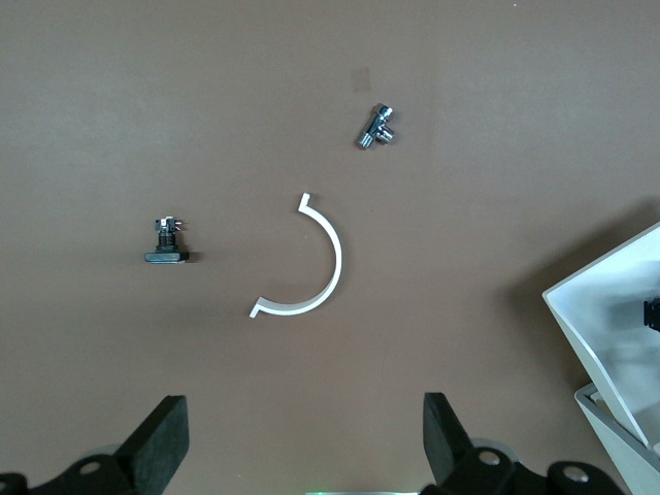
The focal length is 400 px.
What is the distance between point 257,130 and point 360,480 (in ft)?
1.86

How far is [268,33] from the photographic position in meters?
0.52

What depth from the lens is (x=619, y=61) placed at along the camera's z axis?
519 millimetres

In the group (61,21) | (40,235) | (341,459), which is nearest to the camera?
(61,21)

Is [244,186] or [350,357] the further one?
[350,357]

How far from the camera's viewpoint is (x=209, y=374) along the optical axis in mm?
613

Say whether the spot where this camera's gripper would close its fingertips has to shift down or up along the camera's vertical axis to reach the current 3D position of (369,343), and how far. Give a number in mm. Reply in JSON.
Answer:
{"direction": "down", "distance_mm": 76}

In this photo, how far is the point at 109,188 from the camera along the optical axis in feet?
1.83

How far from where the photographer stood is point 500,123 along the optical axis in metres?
0.54

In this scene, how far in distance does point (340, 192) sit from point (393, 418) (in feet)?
1.18

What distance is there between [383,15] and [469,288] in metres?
0.39

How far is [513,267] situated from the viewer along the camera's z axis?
577 millimetres

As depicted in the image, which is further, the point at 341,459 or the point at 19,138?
the point at 341,459

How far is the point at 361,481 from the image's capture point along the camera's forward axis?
0.65 m

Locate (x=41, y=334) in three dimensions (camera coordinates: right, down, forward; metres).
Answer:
(-0.444, 0.126, 0.603)

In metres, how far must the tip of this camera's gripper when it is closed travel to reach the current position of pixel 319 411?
0.50

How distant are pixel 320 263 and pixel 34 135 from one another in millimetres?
431

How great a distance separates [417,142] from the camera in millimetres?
542

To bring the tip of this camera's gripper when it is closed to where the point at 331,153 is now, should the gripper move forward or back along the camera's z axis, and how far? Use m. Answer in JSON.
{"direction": "forward", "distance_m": 0.382}

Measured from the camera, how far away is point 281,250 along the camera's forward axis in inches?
22.56

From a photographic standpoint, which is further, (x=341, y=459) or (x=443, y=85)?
(x=341, y=459)

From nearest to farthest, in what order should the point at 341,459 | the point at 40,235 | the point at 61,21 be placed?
the point at 61,21
the point at 40,235
the point at 341,459

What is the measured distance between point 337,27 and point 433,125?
0.584ft

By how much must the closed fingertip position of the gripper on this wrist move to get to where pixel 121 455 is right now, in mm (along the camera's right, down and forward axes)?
(-51, -3, -50)

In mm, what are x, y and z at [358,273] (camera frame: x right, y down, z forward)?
(36, 32, 580)

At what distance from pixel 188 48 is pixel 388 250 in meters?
0.38

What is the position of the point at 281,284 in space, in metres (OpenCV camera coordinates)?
(-0.076, 0.047, 0.583)
